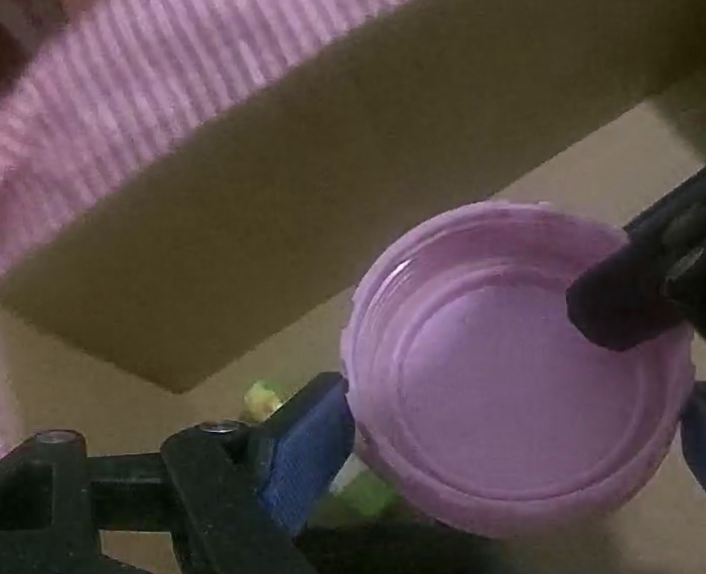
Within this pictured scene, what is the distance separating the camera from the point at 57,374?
0.215 meters

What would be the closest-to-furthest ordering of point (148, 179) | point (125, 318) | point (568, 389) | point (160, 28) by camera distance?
1. point (568, 389)
2. point (148, 179)
3. point (125, 318)
4. point (160, 28)

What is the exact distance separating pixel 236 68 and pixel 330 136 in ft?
0.480

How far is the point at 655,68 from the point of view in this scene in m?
0.264

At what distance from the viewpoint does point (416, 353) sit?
15.1 cm

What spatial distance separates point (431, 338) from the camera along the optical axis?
15.1 centimetres

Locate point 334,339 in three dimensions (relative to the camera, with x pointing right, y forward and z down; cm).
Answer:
(-0.7, 27.7, 1.9)

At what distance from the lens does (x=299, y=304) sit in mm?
280

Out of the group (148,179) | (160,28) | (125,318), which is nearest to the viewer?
(148,179)

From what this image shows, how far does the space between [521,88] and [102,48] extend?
0.214m

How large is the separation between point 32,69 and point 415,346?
0.291 m

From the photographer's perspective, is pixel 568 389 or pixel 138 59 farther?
pixel 138 59

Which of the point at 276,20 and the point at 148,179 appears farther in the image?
the point at 276,20

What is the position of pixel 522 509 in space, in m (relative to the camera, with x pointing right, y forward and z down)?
(0.028, 0.128, 0.040)

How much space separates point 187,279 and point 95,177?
13.8cm

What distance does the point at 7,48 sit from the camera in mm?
1036

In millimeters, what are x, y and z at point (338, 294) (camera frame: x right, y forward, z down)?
(-5, 285, 3)

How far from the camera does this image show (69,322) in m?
0.229

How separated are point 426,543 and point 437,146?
0.423 feet

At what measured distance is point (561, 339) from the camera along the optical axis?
0.143 meters

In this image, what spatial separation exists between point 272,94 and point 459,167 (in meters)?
0.084

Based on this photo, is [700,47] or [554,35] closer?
[554,35]

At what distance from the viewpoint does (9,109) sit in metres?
0.346
